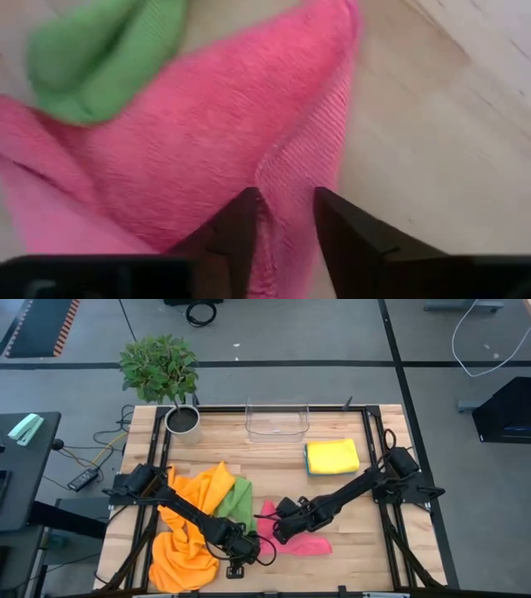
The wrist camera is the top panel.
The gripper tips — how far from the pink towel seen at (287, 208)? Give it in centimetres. 0.8 centimetres
